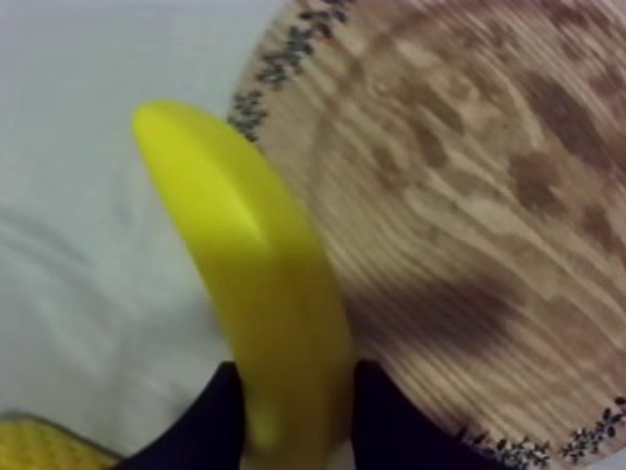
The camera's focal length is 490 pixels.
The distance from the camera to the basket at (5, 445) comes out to 10.0 in.
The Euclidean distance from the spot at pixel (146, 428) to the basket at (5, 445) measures 4.2 in.
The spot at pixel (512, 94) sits 9.5 in from the camera.
